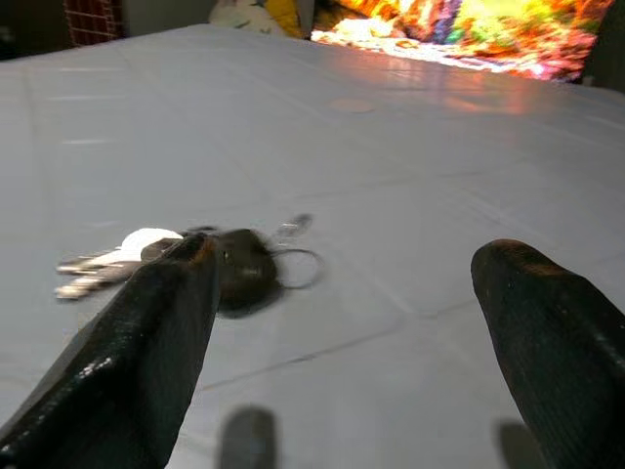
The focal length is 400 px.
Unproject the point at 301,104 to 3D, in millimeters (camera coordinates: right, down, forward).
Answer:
(-11, -120, 382)

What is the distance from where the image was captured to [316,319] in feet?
0.500

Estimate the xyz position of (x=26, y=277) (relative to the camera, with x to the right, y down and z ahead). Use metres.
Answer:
(-0.112, 0.019, 0.155)

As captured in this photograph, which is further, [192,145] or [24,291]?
[192,145]

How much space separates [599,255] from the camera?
206 mm

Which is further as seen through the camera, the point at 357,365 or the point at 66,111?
the point at 66,111

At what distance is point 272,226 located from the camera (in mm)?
199

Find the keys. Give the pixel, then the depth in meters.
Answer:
(245, 269), 0.165 meters

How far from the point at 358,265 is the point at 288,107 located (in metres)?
0.228

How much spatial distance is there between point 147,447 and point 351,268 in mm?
125

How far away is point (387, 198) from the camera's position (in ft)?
0.774

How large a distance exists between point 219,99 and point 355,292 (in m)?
0.271

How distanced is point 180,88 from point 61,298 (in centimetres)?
29.5

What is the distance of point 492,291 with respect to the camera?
0.303 feet

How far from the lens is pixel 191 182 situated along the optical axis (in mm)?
228

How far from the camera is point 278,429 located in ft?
0.377

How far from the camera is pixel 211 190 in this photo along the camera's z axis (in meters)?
0.222
